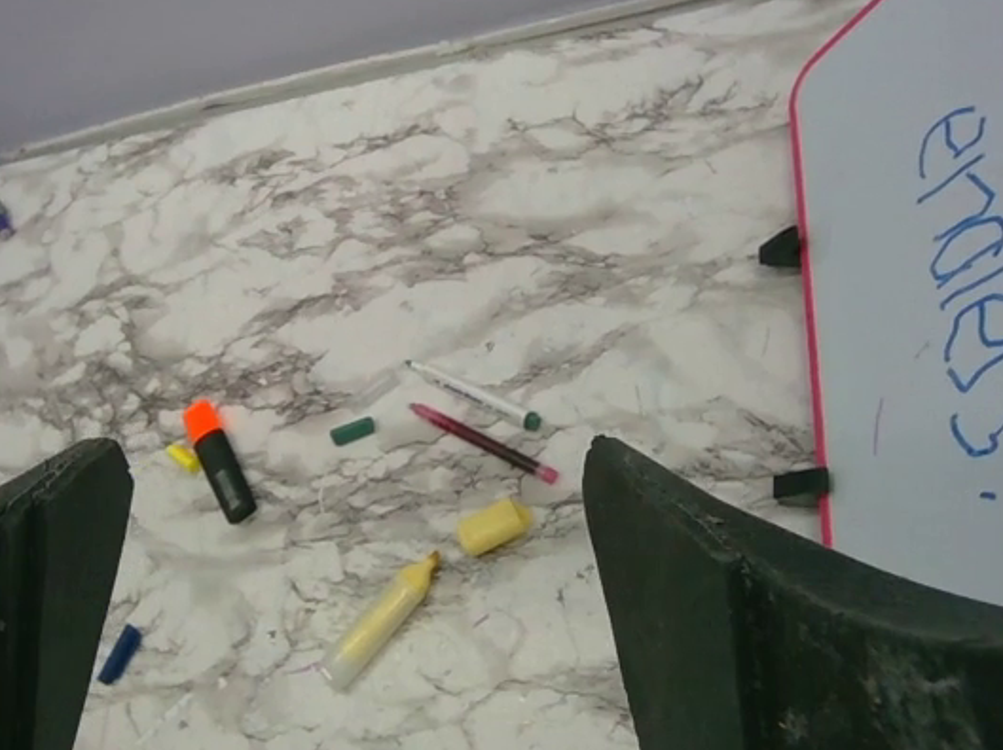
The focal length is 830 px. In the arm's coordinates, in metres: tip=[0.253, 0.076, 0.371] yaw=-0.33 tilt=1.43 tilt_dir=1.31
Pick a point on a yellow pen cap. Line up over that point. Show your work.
Yellow pen cap: pixel (503, 521)
Going straight down, the gripper lands at: (657, 707)
Error right in the image ≈ -0.070 m
Error up in the image ≈ 0.107 m
Image right, in the arm's axes = (cos(yaw), sin(yaw)) = (cos(-0.33), sin(-0.33)) = (0.946, -0.324)
Image up, in the arm's axes = (-sin(yaw), cos(yaw)) = (0.324, 0.946)
Move = error right × image right + error up × image up = -0.070 × (0.946, -0.324) + 0.107 × (0.324, 0.946) = (-0.032, 0.124) m
Goal = tip + move = (0.253, 0.076) + (-0.032, 0.124) = (0.221, 0.200) m
Length of the move = √((-0.032)² + 0.124²) = 0.128 m
Lined up before moving (within 0.02 m)? 0.128 ≥ 0.02, so no
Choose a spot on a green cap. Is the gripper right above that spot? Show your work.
Green cap: pixel (363, 427)
Going straight down, the gripper lands at: (657, 707)
Error right in the image ≈ -0.170 m
Error up in the image ≈ 0.193 m
Image right, in the arm's axes = (cos(yaw), sin(yaw)) = (cos(-0.33), sin(-0.33)) = (0.946, -0.324)
Image up, in the arm's axes = (-sin(yaw), cos(yaw)) = (0.324, 0.946)
Move = error right × image right + error up × image up = -0.170 × (0.946, -0.324) + 0.193 × (0.324, 0.946) = (-0.098, 0.238) m
Goal = tip + move = (0.253, 0.076) + (-0.098, 0.238) = (0.155, 0.314) m
Length of the move = √((-0.098)² + 0.238²) = 0.257 m
Lined up (within 0.02 m)? 0.257 ≥ 0.02, so no
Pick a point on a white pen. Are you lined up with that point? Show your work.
White pen: pixel (474, 394)
Going straight down, the gripper lands at: (657, 707)
Error right in the image ≈ -0.085 m
Error up in the image ≈ 0.200 m
Image right, in the arm's axes = (cos(yaw), sin(yaw)) = (cos(-0.33), sin(-0.33)) = (0.946, -0.324)
Image up, in the arm's axes = (-sin(yaw), cos(yaw)) = (0.324, 0.946)
Move = error right × image right + error up × image up = -0.085 × (0.946, -0.324) + 0.200 × (0.324, 0.946) = (-0.016, 0.217) m
Goal = tip + move = (0.253, 0.076) + (-0.016, 0.217) = (0.237, 0.293) m
Length of the move = √((-0.016)² + 0.217²) = 0.218 m
Lined up (within 0.02 m)? 0.218 ≥ 0.02, so no
